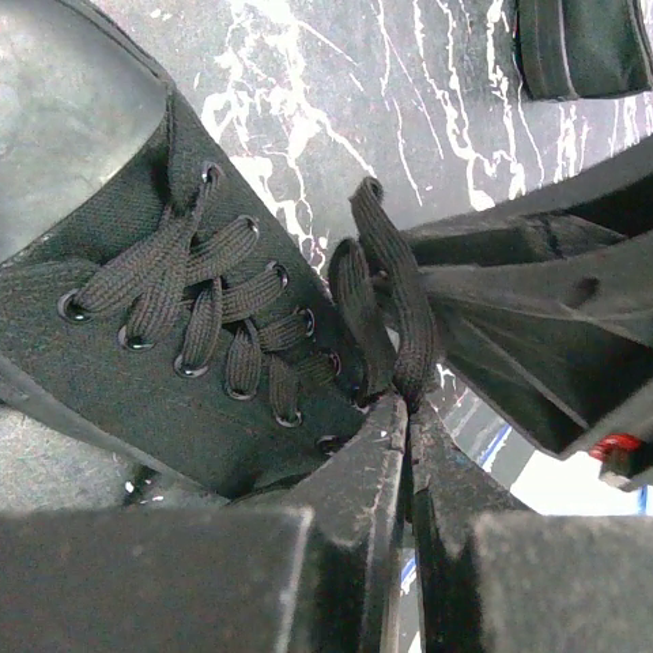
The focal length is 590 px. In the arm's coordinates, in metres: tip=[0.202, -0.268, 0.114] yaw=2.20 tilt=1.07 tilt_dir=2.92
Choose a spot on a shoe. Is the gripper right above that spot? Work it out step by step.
Shoe: pixel (71, 245)
Going straight down, the gripper lands at: (284, 368)
Gap right in the image ≈ -0.048 m
Gap up in the image ≈ 0.039 m
Image right, in the arm's axes = (cos(yaw), sin(yaw)) = (cos(2.20), sin(2.20)) = (-0.589, 0.808)
Image up, in the arm's axes = (-sin(yaw), cos(yaw)) = (-0.808, -0.589)
Move = gap right × image right + gap up × image up = -0.048 × (-0.589, 0.808) + 0.039 × (-0.808, -0.589) = (-0.003, -0.062) m
Goal = tip + move = (0.202, -0.268) + (-0.003, -0.062) = (0.199, -0.330) m
Distance to move = √((-0.003)² + (-0.062)²) = 0.062 m
Lined up (within 0.02 m)? 0.062 ≥ 0.02, so no
